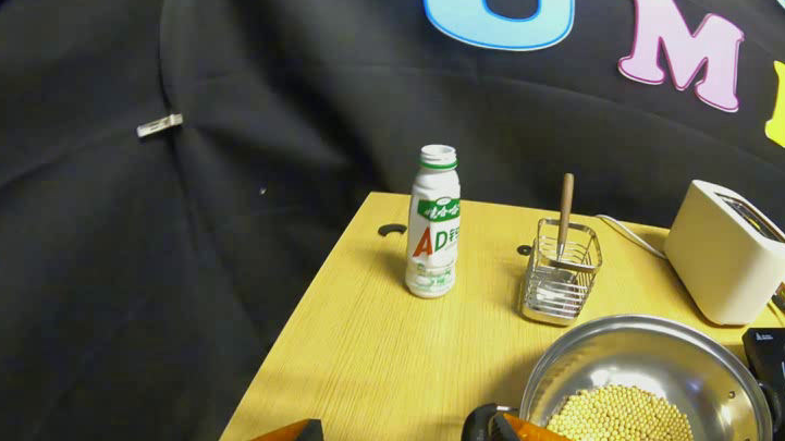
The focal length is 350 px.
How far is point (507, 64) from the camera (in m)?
0.551
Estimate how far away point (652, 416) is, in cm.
27.6
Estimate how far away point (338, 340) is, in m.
0.363
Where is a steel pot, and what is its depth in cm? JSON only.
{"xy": [696, 372], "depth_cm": 27.8}
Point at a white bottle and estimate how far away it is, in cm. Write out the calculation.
Pixel: (434, 236)
Edges: (408, 219), (460, 223)
Size in the image = √((460 − 408)² + (223 − 219)²) = 52 px
Actual size ≈ 5.5 cm
Distance from the camera = focal length × actual size / size in the image = 350 × 5.5 / 52 = 37.0 cm
